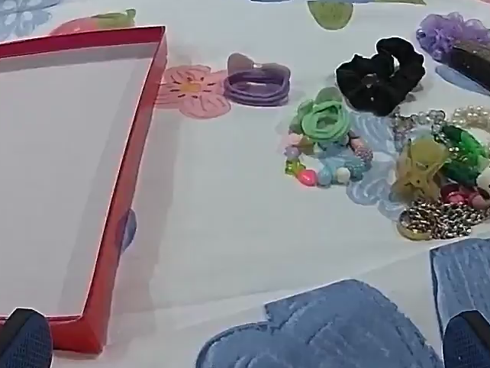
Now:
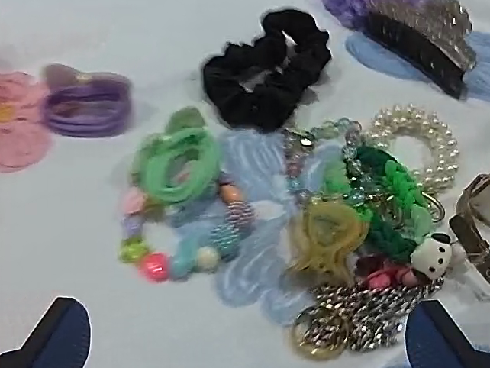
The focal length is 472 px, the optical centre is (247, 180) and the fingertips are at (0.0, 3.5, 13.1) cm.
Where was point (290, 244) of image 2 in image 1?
[396, 173]
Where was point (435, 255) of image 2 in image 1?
out of view
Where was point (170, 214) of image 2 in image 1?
[317, 151]
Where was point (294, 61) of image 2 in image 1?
[399, 71]
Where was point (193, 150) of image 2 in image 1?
[333, 116]
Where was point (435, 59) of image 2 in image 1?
out of view
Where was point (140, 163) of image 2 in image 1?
[298, 117]
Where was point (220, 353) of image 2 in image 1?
[352, 228]
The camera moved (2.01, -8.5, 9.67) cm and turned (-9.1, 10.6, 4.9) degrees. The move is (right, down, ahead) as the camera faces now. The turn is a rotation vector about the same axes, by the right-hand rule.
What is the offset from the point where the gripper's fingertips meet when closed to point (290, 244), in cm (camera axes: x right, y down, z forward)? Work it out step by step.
In image 1: (396, 173)
Lens distortion: small
Corrected for the turn = (396, 173) rotated by (9.1, -10.6, -4.9) degrees = (302, 90)
Shift in y = 90 − 244 = -154 px
Pixels from centre = 90 − 180 = -90 px
Depth = (focal length × move down − pixels from centre × move ahead) ÷ shift = (472 × (-8.5) − (-90) × 9.67) ÷ (-154) = (-4012 − (-870.3)) ÷ (-154) = -3141.7 ÷ (-154) = 20.4 cm
Right of the camera = (x − centre x) × depth ÷ focal length = (290 − 247) × 20.4 ÷ 472 = 1.9 cm
Down from the camera = (y − centre y) × depth ÷ focal length = (244 − 180) × 20.4 ÷ 472 = 2.8 cm
From the fingertips = (right, down, depth) − fingertips = (1.9, 2.8, 20.4) − (0.0, 3.5, 13.1) = (1.9, -0.7, 7.3) cm
Would closing now pinch that exact spot? no
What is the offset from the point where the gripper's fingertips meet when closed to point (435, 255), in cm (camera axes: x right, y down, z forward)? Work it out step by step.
In image 1: out of view, so can't triangulate
Depth ≈ 18.0 cm
Right of the camera ≈ 7.7 cm
Down from the camera ≈ 3.1 cm
From the fingertips = (right, down, depth) − fingertips = (7.7, 3.1, 18.0) − (0.0, 3.5, 13.1) = (7.7, -0.4, 4.9) cm
Would closing now pinch that exact spot? no
